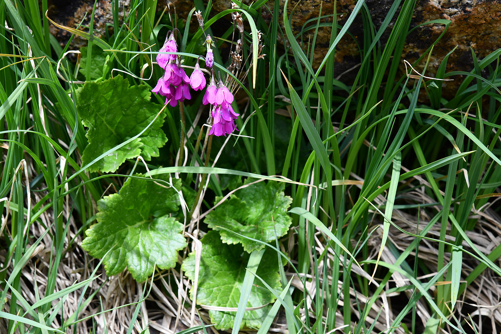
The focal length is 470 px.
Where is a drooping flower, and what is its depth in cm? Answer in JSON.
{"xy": [167, 48], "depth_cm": 22.9}
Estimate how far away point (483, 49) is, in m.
0.280
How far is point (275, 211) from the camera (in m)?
0.285
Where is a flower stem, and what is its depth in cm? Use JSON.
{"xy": [203, 178], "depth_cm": 27.2}
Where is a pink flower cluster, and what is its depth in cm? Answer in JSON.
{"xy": [197, 81], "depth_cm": 22.8}
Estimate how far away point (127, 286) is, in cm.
29.0
